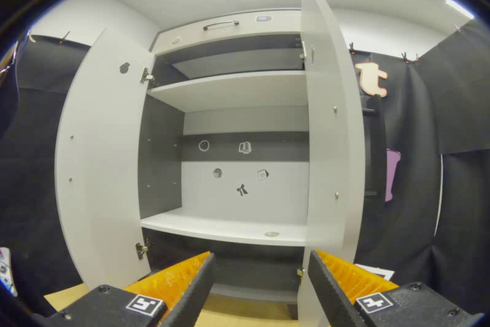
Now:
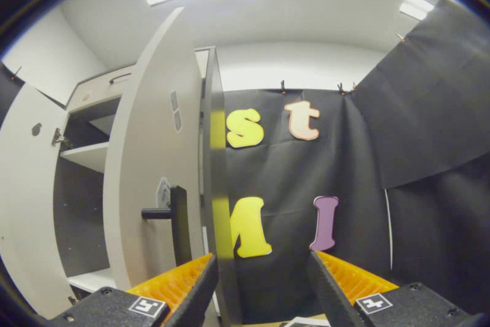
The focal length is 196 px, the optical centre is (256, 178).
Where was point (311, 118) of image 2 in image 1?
[379, 78]
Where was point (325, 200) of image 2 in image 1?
[389, 153]
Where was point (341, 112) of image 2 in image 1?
[406, 78]
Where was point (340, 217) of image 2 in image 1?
[400, 173]
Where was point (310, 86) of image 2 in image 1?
[376, 50]
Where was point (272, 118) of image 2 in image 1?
hidden
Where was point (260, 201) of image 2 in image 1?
hidden
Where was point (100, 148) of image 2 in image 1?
[201, 84]
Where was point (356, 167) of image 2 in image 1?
[418, 130]
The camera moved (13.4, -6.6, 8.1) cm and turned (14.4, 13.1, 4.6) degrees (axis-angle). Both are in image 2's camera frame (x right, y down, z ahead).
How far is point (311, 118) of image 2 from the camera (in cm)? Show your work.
Match in image 1: (379, 78)
Lens distortion: too large to triangulate
Estimated depth ≈ 98.5 cm
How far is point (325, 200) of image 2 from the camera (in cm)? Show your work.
Match in image 1: (389, 153)
Lens distortion: too large to triangulate
Estimated depth ≈ 83.8 cm
